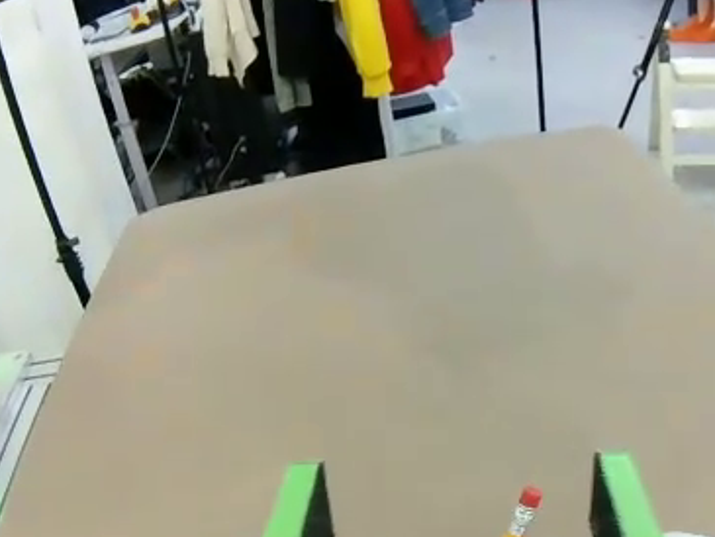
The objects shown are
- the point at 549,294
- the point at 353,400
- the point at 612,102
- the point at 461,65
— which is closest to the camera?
the point at 353,400

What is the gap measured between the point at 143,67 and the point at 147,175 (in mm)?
707

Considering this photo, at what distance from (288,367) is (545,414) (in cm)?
20.1

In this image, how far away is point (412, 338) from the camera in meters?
0.543

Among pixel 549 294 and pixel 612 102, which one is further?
pixel 612 102

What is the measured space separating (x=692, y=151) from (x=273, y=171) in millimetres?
1754

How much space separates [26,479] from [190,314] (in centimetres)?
21.4

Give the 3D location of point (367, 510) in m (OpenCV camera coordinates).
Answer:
(0.004, 0.145, 0.412)

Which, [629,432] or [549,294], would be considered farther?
[549,294]

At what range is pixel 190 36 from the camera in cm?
286.2

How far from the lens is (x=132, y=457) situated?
49.2cm

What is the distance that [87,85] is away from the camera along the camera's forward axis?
5.831 feet

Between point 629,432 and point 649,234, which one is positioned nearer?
point 629,432

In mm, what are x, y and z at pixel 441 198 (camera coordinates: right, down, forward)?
(85, -71, 724)

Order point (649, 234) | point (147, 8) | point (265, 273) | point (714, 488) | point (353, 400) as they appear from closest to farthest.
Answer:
point (714, 488) < point (353, 400) < point (649, 234) < point (265, 273) < point (147, 8)

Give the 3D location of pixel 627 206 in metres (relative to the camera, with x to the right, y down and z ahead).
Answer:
(0.256, -0.060, 0.643)

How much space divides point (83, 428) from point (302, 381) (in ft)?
0.598

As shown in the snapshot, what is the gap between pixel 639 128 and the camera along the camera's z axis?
2896 mm

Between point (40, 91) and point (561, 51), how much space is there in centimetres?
321.8

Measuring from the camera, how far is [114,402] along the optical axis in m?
0.550

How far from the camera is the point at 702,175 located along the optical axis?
2538 mm

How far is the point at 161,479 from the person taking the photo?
18.35 inches

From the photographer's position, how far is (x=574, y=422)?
432mm
